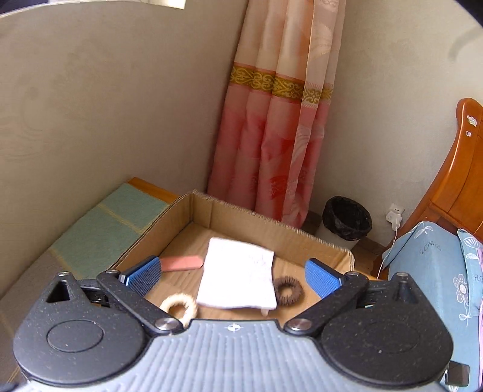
Set the gripper width for the white cloth @ (237, 275): how wide is it? 9 cm
How far does the cardboard box lie from the point of view of this shot? 34 cm
